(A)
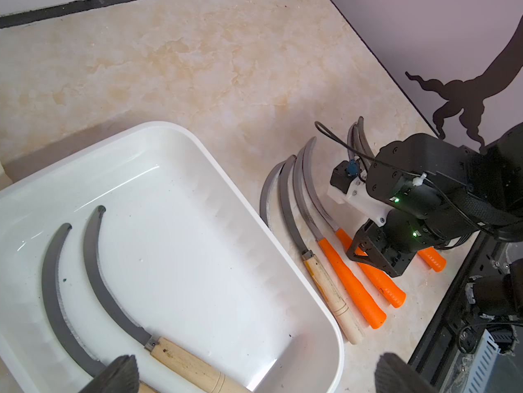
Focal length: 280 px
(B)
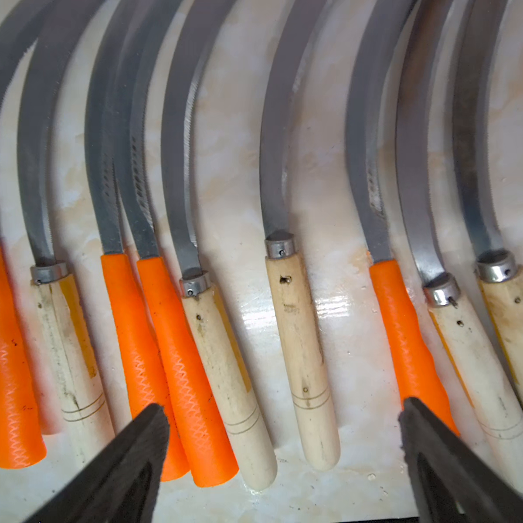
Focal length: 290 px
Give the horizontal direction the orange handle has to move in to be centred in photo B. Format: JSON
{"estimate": "right"}
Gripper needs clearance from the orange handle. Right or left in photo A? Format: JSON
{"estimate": "left"}
